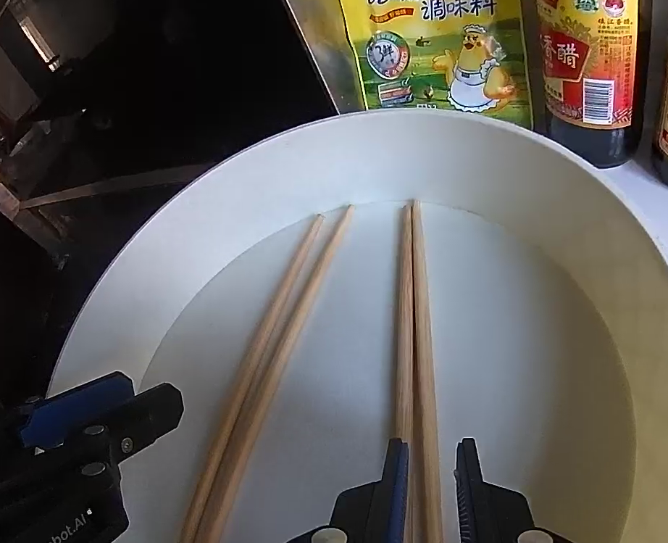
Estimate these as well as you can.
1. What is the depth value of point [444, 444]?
The camera sees point [444, 444] at a depth of 16.1 centimeters.
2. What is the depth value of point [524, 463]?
The camera sees point [524, 463] at a depth of 14.4 centimeters.
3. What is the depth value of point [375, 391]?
The camera sees point [375, 391] at a depth of 18.7 centimeters.
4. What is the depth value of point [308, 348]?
The camera sees point [308, 348] at a depth of 21.6 centimeters.
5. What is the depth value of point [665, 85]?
The camera sees point [665, 85] at a depth of 18.4 centimeters.
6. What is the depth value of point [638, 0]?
The camera sees point [638, 0] at a depth of 15.3 centimeters.
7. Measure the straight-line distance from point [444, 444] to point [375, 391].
Between point [444, 444] and point [375, 391], the distance is 3.9 centimeters.
